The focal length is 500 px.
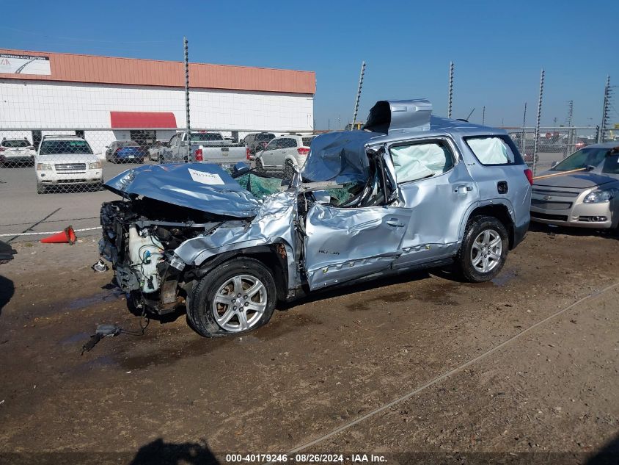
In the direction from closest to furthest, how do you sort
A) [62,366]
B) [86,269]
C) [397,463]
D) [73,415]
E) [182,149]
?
[397,463] → [73,415] → [62,366] → [86,269] → [182,149]

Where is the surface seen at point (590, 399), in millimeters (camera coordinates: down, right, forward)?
(1176, 1978, 3493)

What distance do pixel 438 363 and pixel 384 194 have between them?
1977 millimetres

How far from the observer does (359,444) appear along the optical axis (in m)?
3.06

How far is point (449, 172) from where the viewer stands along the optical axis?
18.6 feet

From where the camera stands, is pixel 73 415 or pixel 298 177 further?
pixel 298 177

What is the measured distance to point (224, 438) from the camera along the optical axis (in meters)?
3.15

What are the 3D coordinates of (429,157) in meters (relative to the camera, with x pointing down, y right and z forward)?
(-0.86, 1.38, 5.70)

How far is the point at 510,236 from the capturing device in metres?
6.33

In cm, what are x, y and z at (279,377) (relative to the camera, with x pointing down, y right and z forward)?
(114, -24, 390)

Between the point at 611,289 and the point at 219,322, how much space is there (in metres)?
4.64

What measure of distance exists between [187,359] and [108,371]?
24.6 inches

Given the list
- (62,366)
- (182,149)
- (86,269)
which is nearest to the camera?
(62,366)

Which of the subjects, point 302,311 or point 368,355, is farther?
point 302,311

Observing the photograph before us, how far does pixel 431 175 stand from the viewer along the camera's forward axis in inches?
220

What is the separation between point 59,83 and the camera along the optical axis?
3626 cm

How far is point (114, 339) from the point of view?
4669 mm

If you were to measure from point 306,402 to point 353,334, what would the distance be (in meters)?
1.26

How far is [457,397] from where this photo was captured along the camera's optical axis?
3542mm

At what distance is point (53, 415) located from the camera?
3.44 meters

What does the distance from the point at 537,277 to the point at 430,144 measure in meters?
2.35

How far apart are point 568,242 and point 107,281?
24.0 feet

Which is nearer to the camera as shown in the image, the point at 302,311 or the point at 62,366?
the point at 62,366
